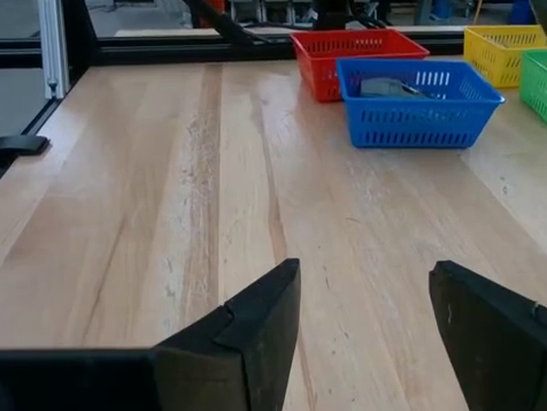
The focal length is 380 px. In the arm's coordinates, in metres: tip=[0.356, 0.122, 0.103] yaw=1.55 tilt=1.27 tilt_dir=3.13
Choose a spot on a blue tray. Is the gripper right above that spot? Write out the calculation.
Blue tray: at (439, 121)
Spot straight below the gripper: below the image
Error right in the image ≈ 0.094 m
Error up in the image ≈ 0.259 m
Image right, in the arm's axes = (cos(yaw), sin(yaw)) = (cos(1.55), sin(1.55)) = (0.021, 1.000)
Image up, in the arm's axes = (-sin(yaw), cos(yaw)) = (-1.000, 0.021)
Move = error right × image right + error up × image up = 0.094 × (0.021, 1.000) + 0.259 × (-1.000, 0.021) = (-0.257, 0.099) m
Goal = tip + move = (0.356, 0.122) + (-0.257, 0.099) = (0.099, 0.221) m
Length of the move = √((-0.257)² + 0.099²) = 0.275 m
Lined up (within 0.02 m)? 0.275 ≥ 0.02, so no
